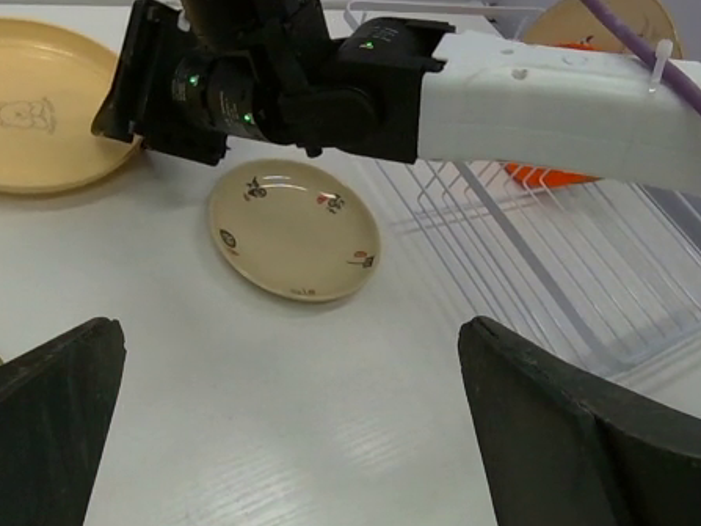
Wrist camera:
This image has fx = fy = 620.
farthest of the point at (x=140, y=280) and the point at (x=624, y=525):
The point at (x=140, y=280)
camera-to-point at (x=337, y=261) distance:
52.5 cm
the point at (x=171, y=454) distance from lens:
38.0 cm
range to the point at (x=38, y=338):
39.0 cm
depth reading for the point at (x=30, y=277):
41.2 cm
depth to the point at (x=11, y=277):
40.7 cm
